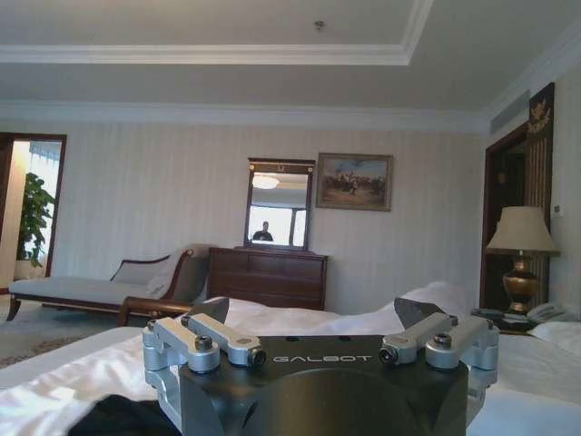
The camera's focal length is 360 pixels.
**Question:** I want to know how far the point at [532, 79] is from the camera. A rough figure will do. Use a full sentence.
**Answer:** Seen from the camera, the point at [532, 79] lies at a depth of 280 cm.

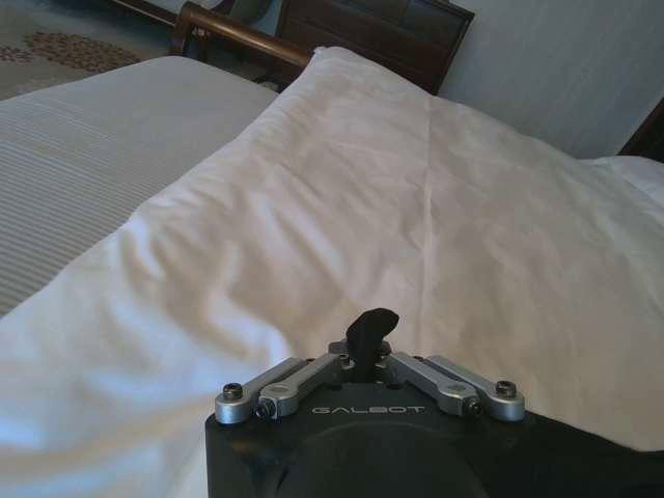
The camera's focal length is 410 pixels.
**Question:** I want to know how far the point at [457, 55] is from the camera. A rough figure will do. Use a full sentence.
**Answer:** Seen from the camera, the point at [457, 55] lies at a depth of 296 cm.

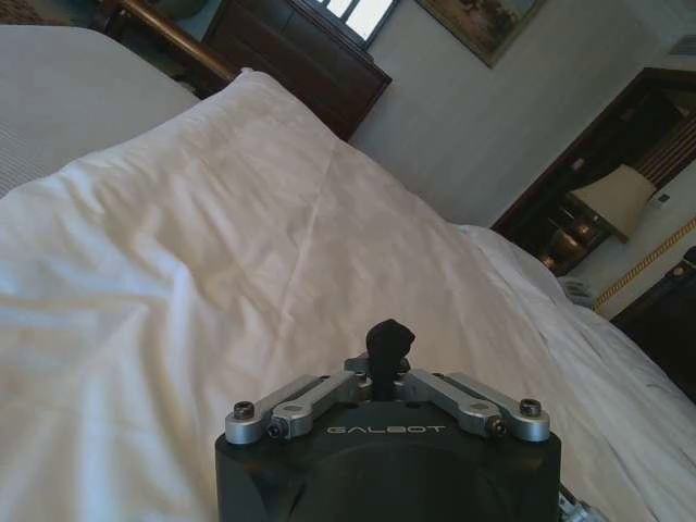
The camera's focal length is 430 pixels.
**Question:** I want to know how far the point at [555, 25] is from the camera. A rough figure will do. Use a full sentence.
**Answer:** Seen from the camera, the point at [555, 25] lies at a depth of 311 cm.

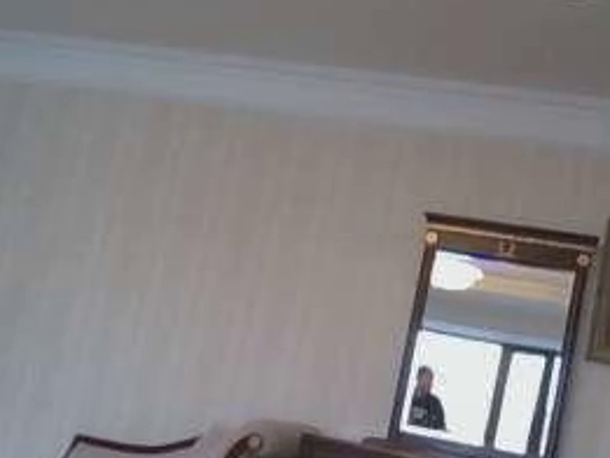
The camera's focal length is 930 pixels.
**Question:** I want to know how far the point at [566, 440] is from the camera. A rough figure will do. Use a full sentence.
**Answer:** Seen from the camera, the point at [566, 440] lies at a depth of 357 cm.

